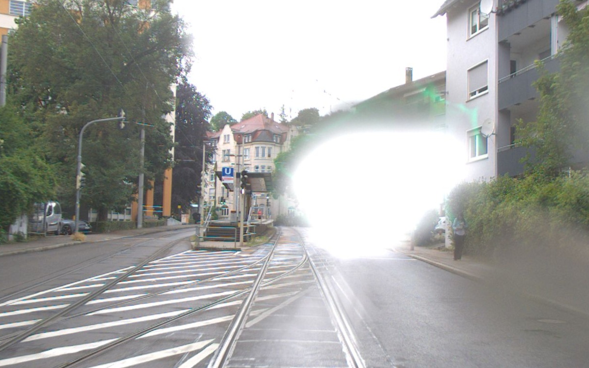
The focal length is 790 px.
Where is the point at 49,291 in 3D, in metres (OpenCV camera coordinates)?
(-4.63, 1.93, 14.96)

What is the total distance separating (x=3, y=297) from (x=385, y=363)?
837 centimetres

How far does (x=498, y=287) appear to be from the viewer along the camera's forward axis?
1874 centimetres

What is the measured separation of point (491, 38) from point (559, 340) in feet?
86.6

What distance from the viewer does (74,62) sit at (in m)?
53.5

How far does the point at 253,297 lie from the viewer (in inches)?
597

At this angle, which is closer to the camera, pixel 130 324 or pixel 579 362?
pixel 579 362

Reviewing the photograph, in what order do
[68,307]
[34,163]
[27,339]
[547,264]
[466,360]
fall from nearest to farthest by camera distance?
1. [466,360]
2. [27,339]
3. [68,307]
4. [547,264]
5. [34,163]

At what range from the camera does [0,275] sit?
62.1 feet

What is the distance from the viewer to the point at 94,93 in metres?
53.5

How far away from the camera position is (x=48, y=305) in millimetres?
13026

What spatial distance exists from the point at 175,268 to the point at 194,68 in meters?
35.2

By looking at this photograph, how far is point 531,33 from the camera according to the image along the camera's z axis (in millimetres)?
32371

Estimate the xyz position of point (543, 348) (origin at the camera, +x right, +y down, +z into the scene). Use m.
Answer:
(3.06, 1.93, 9.72)

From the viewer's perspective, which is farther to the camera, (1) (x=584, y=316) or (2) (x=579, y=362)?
(1) (x=584, y=316)

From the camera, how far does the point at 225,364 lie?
8249 millimetres

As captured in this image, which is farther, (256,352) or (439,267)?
(439,267)

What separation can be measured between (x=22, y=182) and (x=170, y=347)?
2614 cm

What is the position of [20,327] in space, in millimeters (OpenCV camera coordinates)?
(-3528, 1767, 10188)

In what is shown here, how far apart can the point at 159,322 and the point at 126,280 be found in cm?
692

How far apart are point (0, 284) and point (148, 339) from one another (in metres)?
8.55

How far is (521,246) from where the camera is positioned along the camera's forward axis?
24.4 meters

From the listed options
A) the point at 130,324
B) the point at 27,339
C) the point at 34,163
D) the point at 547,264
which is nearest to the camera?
the point at 27,339
